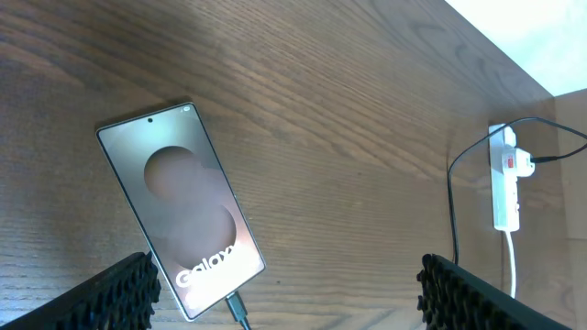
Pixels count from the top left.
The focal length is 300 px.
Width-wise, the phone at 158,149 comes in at 7.5 centimetres.
